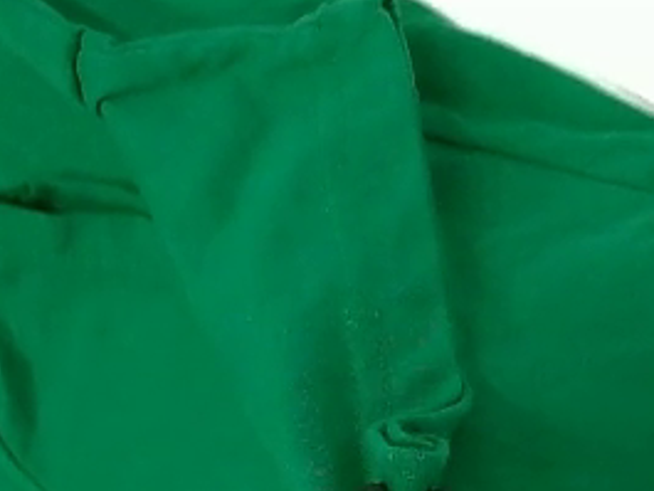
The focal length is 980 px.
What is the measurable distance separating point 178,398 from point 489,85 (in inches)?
5.20

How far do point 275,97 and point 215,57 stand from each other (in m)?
0.020

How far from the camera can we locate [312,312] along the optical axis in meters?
0.205

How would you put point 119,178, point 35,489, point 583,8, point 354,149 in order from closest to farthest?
1. point 354,149
2. point 583,8
3. point 119,178
4. point 35,489

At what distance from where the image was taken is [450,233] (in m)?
0.253

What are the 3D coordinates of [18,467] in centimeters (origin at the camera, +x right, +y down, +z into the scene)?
(-10.2, 7.4, 32.3)

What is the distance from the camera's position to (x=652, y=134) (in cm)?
24.1

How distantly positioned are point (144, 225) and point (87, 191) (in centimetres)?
2.3

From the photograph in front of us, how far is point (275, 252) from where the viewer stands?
8.59 inches

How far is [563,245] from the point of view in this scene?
0.242 m

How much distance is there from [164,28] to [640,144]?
0.131 metres

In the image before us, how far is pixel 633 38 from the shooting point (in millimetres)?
243

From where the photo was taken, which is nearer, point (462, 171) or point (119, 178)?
point (462, 171)

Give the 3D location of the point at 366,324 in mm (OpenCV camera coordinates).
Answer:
(8, 16, 196)

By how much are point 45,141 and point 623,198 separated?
0.562 ft

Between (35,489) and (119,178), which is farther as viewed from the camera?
(35,489)

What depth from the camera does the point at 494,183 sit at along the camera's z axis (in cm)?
25.3

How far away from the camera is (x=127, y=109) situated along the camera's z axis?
257mm

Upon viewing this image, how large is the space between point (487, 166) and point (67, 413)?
6.20 inches

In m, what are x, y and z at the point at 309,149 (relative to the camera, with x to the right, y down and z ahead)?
(-0.003, -0.021, 0.222)

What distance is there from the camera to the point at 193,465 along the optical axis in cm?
30.3

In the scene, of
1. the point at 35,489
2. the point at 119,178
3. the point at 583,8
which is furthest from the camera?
the point at 35,489
